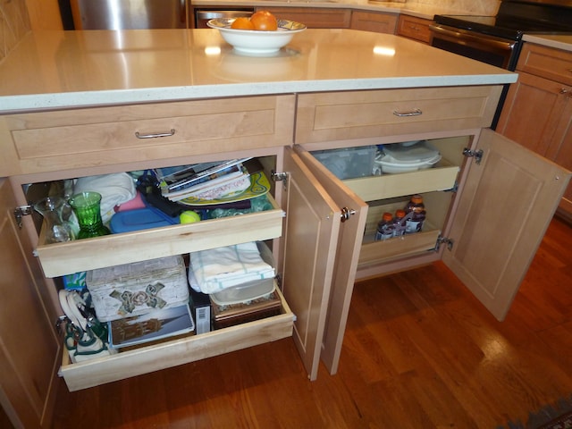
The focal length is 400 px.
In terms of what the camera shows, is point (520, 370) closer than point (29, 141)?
No

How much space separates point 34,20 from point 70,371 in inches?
61.0

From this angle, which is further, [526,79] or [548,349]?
[526,79]

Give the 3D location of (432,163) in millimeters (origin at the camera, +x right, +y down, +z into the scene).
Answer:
(561, -197, 1538)

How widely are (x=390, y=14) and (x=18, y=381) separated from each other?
3501mm

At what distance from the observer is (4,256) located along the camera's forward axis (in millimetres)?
875

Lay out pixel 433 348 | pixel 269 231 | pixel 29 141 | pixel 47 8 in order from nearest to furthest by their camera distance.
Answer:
1. pixel 29 141
2. pixel 269 231
3. pixel 433 348
4. pixel 47 8

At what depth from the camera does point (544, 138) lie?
226 cm

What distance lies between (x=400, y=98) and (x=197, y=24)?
7.99 feet

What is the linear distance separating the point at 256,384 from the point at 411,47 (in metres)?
1.38

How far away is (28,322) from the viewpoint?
0.97 meters

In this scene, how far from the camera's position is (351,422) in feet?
3.86

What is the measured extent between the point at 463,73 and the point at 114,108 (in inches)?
41.0

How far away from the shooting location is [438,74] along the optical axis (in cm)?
124

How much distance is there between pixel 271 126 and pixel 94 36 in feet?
2.67

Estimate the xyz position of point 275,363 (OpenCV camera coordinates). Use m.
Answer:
(-0.03, 0.50, 1.34)

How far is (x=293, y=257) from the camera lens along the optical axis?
1240 millimetres

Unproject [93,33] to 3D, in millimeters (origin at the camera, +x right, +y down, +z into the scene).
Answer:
(-710, -667, 1476)

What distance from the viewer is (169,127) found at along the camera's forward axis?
1015mm

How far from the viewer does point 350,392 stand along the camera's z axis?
126 cm

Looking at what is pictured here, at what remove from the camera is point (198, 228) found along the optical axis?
1.11 meters

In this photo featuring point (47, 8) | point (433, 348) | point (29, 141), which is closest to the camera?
point (29, 141)
